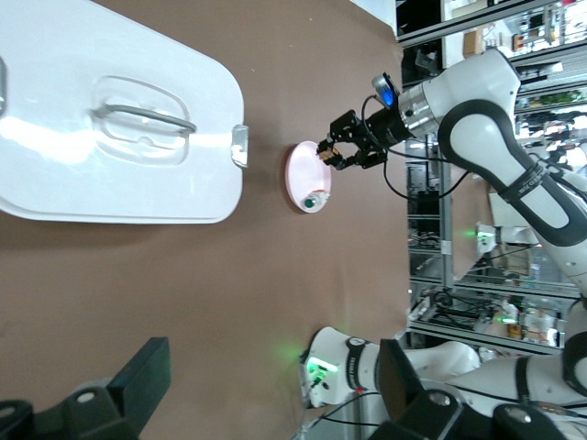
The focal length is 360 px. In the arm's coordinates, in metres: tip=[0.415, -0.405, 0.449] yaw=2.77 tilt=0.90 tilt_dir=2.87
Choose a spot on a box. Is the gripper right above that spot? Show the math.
Box: pixel (111, 138)
Where the gripper would land: (10, 276)
Gap right in the picture ≈ 0.060 m
Gap up in the picture ≈ 0.160 m
Picture right, in the arm's axes = (cos(yaw), sin(yaw)) = (cos(2.77), sin(2.77)) = (-0.932, 0.363)
Picture up, in the arm's axes = (-sin(yaw), cos(yaw)) = (-0.363, -0.932)
Move = gap right × picture right + gap up × picture up = 0.060 × (-0.932, 0.363) + 0.160 × (-0.363, -0.932) = (-0.114, -0.127) m
Goal = tip + move = (0.415, -0.405) + (-0.114, -0.127) = (0.301, -0.532) m
Length of the move = √((-0.114)² + (-0.127)²) = 0.171 m
Lined up (within 0.02 m)? 0.171 ≥ 0.02, so no
